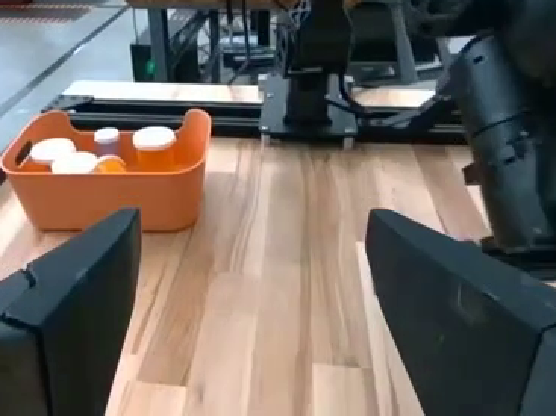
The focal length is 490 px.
If one sentence says the orange bin at (68, 201) is not left of centre and another says the orange bin at (68, 201) is not right of centre, which sentence is correct, the first or the second?
Answer:
the second
Measuring the gap starting at the gripper and ending at the white cap at (156, 136), which direction would the ruler point, from the camera's view, right or left?
Answer:
left
If you were moving the orange bin at (68, 201) instead, would you move it right or left, as the camera sees it, to put it dead centre?
Answer:
right
Is the horizontal gap from the white cap at (156, 136) to the right edge bigger than half the image width?
Answer:
yes
